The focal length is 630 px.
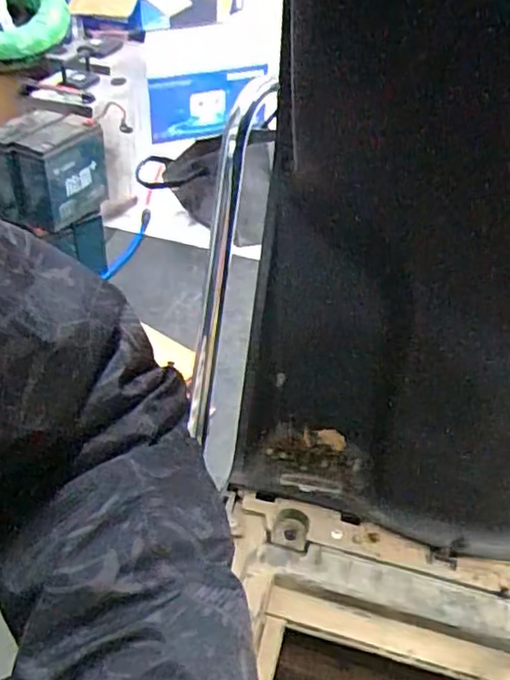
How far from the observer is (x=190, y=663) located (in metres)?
0.257

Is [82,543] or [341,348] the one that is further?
[341,348]

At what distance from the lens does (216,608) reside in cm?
28.0

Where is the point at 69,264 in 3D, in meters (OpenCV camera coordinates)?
(-0.097, -0.039, 0.328)

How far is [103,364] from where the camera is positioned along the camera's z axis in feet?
1.004

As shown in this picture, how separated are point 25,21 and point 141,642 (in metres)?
1.727

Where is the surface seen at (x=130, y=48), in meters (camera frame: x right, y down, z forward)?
(-0.317, -0.733, 1.636)

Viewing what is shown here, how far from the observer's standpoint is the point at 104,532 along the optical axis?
0.926ft

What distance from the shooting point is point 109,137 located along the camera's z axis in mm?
1486

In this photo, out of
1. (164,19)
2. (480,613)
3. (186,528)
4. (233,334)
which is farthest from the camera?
(164,19)

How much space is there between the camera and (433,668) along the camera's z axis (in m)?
0.491

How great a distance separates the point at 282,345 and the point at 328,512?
169mm

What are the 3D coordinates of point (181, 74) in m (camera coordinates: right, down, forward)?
(-0.206, -0.733, 1.795)

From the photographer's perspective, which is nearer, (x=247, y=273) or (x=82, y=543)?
(x=82, y=543)

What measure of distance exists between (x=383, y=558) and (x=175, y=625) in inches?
12.66

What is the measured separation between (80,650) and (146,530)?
58 mm

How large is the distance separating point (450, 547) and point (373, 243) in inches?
10.66

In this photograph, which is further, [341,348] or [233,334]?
[233,334]

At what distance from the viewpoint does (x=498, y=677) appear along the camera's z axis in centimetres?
48.5

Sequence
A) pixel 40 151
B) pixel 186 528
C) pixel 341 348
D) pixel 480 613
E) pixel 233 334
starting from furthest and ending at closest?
1. pixel 233 334
2. pixel 40 151
3. pixel 341 348
4. pixel 480 613
5. pixel 186 528

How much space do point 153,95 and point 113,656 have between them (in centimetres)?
176.3

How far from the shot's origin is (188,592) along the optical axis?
0.924 ft

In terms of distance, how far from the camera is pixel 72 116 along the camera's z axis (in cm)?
119.9
